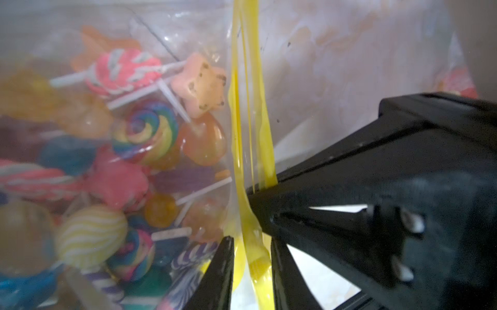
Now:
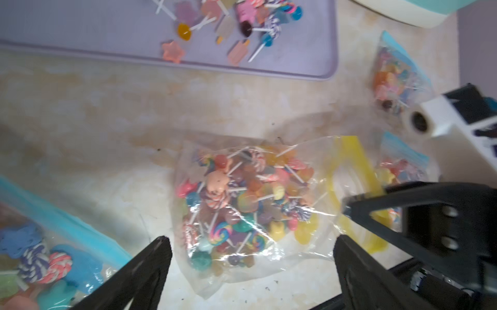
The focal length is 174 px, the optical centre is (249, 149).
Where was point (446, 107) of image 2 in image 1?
moved
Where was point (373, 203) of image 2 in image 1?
moved
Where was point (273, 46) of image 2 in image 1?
out of view
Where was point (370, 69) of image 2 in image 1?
out of view
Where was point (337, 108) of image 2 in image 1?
out of view
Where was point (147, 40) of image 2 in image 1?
out of view
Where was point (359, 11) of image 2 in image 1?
out of view
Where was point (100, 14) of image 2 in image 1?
out of view
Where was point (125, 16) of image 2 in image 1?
out of view
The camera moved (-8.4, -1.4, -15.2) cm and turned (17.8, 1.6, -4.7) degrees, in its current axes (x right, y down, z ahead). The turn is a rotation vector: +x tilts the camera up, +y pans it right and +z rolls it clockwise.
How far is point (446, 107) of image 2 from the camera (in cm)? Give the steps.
Match in image 1: it moved, so can't triangulate
Depth by eye: about 14.8 cm
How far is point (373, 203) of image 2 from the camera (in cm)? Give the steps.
Match in image 1: it moved, so can't triangulate
Depth by eye: about 14.7 cm
